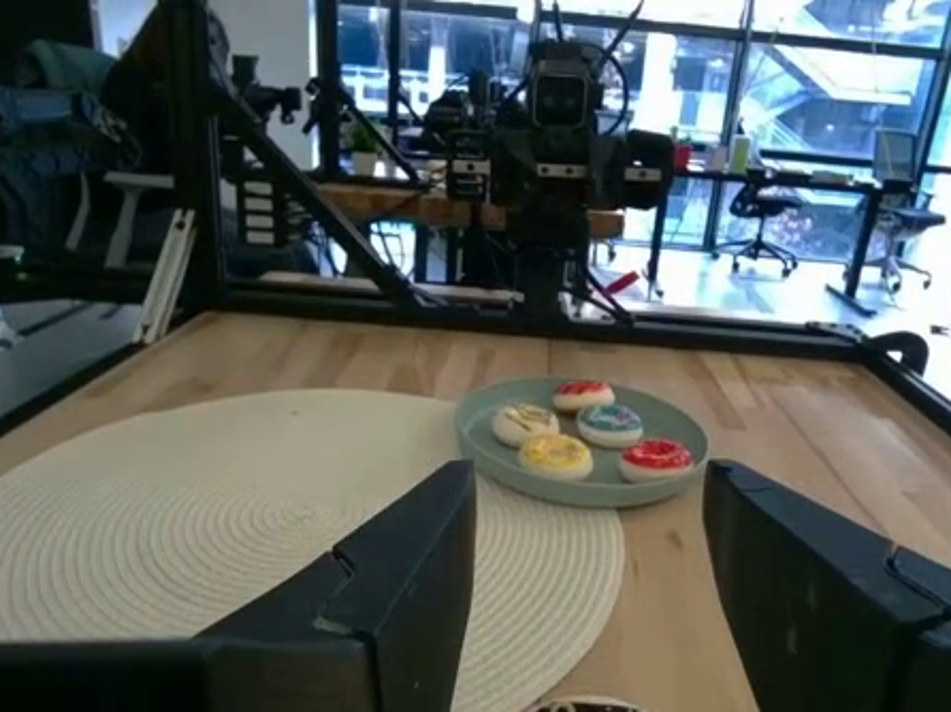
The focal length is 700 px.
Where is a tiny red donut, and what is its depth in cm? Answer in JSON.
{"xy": [657, 455], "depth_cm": 46.5}
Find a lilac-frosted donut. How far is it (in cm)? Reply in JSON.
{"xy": [610, 423], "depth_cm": 51.6}
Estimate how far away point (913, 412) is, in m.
0.64
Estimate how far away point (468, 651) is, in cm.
31.8
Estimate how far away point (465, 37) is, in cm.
363.9
